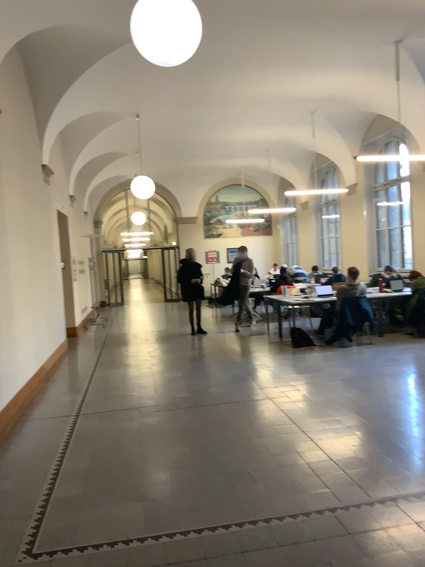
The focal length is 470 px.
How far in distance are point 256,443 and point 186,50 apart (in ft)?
9.98

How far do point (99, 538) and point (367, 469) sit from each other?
6.00 ft

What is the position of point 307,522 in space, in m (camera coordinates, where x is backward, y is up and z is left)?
(-2.67, -1.39, -0.55)

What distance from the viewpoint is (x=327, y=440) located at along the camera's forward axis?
380 cm

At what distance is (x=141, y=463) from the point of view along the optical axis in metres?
3.58

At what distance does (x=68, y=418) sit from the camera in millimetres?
4648

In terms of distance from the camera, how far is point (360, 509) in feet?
9.12

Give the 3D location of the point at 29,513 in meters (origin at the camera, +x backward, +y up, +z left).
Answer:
(-2.93, -1.47, 1.14)

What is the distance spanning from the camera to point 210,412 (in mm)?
4652

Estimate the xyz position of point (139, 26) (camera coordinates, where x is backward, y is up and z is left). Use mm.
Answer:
(-3107, 1653, 476)

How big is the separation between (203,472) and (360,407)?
6.14 feet

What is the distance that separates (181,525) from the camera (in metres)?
2.72

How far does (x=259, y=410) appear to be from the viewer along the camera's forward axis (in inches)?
182

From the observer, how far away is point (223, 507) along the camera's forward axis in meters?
2.88

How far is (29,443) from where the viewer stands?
4.08 m
